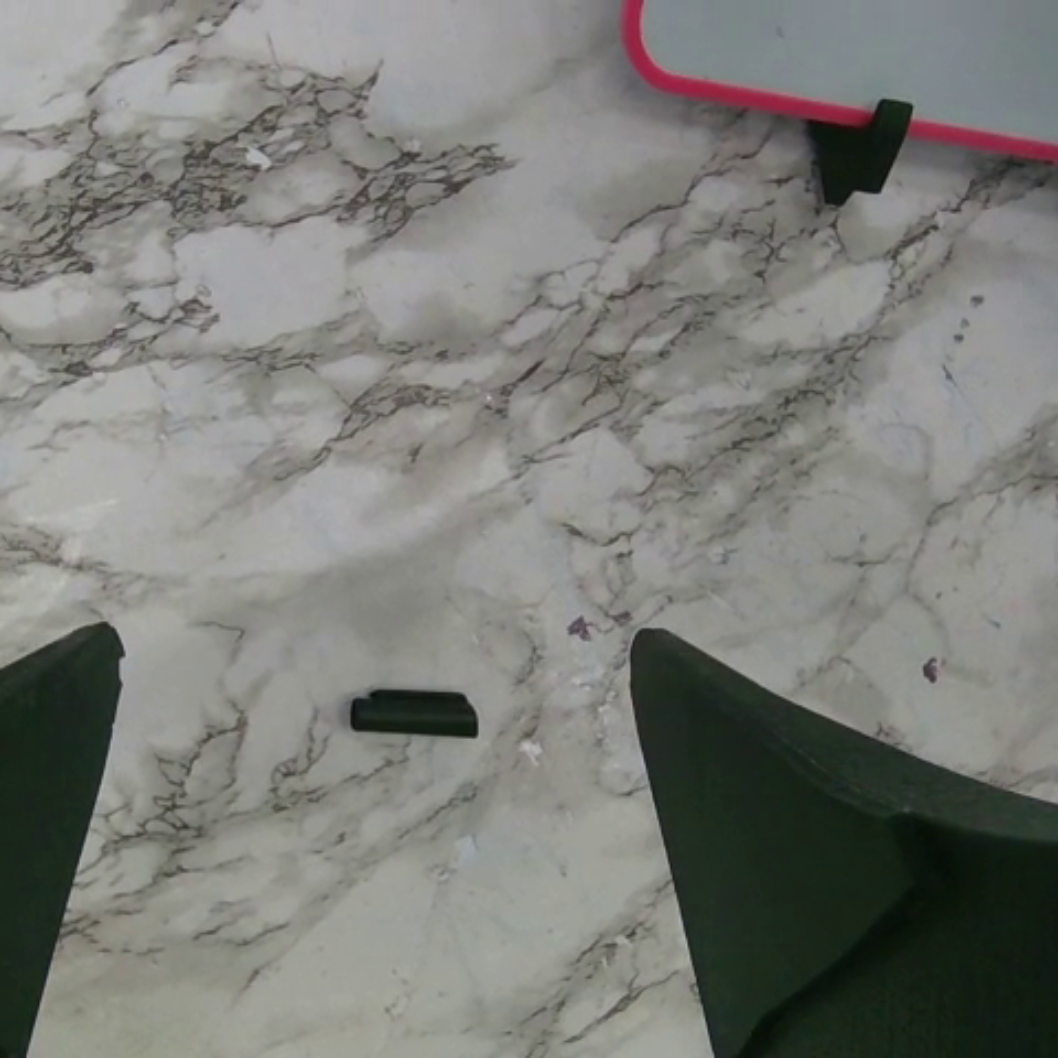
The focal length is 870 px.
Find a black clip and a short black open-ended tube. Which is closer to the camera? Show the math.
Black clip: pixel (854, 155), depth: about 31.9 cm
Short black open-ended tube: pixel (441, 715), depth: about 28.6 cm
Compare the depths: 28.6 < 31.9
Answer: short black open-ended tube
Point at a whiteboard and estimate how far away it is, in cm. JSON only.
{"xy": [1001, 76], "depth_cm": 30.9}
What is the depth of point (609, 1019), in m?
0.303
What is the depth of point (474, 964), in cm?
29.3
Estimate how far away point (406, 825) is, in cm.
29.0
